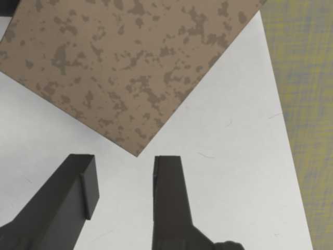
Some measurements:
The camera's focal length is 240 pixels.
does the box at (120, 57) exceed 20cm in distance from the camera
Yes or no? No.
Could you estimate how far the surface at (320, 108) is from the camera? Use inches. 6.2
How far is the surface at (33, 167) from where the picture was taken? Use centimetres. 16.8
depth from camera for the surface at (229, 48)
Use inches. 5.5
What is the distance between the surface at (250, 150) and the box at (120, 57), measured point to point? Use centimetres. 11.7
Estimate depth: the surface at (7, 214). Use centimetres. 18.4
